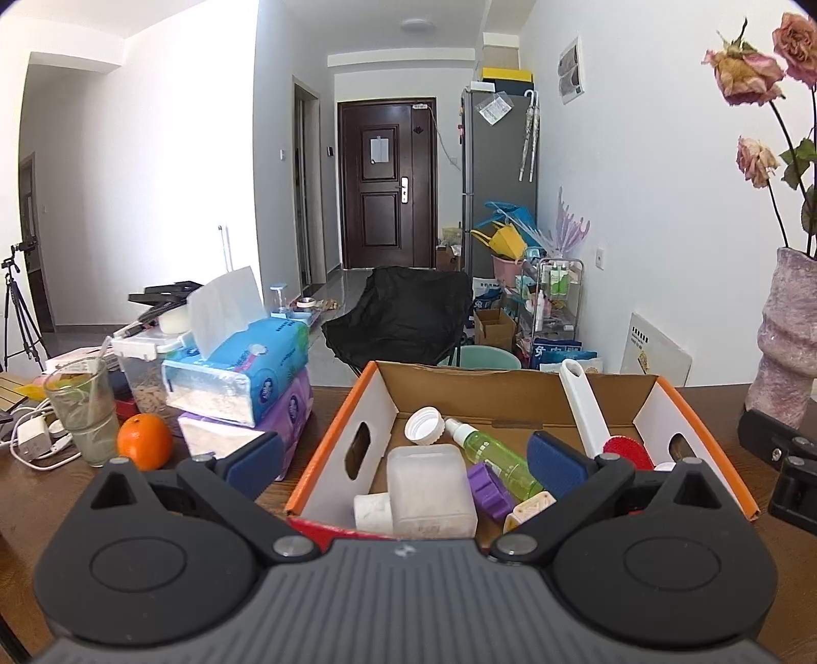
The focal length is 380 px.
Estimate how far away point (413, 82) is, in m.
3.72
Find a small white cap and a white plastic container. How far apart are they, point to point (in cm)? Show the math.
Small white cap: pixel (424, 427), depth ≈ 37.4 cm
White plastic container: pixel (429, 492), depth ≈ 26.9 cm
Offset in the image plane ≈ 2.6 cm
Depth offset = 37.4 - 26.9 = 10.5 cm
Distance = sqrt(offset in the image plane^2 + depth offset^2) = sqrt(2.6^2 + 10.5^2) = 10.8 cm
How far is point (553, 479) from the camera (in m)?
0.11
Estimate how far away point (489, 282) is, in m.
2.76
